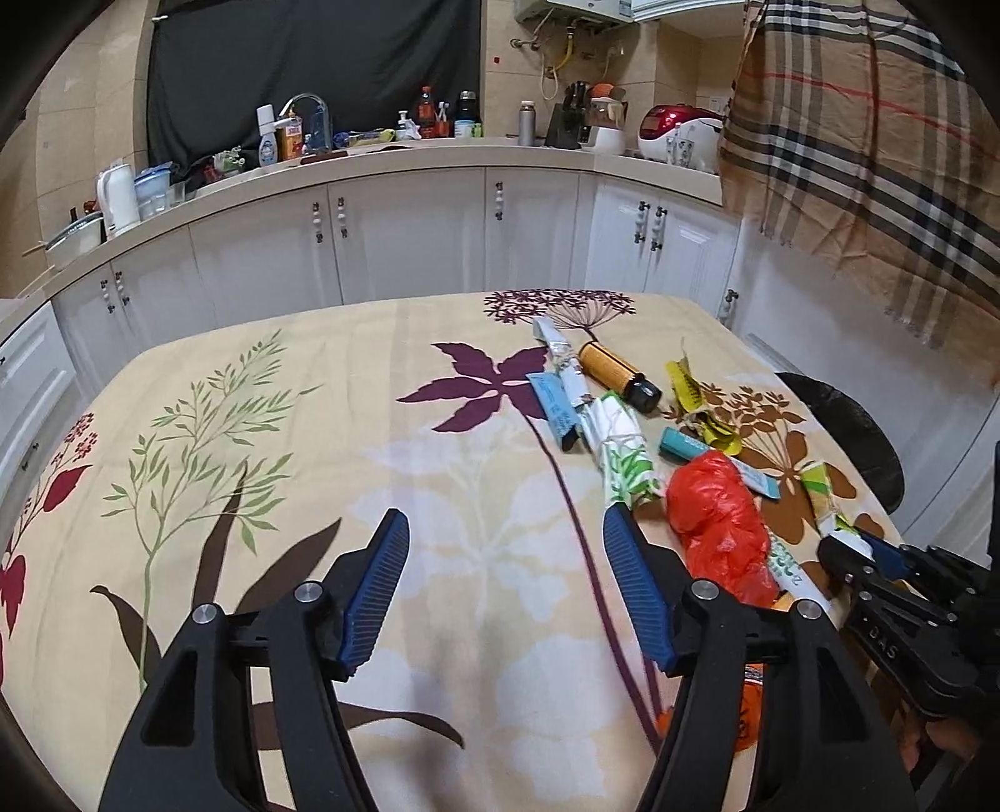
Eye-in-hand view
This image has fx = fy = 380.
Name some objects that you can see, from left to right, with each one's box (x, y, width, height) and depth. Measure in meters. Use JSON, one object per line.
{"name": "brown bottle", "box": [416, 86, 22, 53], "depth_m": 1.171}
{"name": "brown bottle", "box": [578, 340, 84, 74], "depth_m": 0.269}
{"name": "red rice cooker", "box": [638, 104, 85, 68], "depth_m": 0.831}
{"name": "teal box", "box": [659, 428, 120, 72], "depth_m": 0.214}
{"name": "red plastic bag", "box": [666, 450, 113, 157], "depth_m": 0.135}
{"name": "yellow plastic wrapper", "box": [666, 354, 76, 103], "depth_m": 0.225}

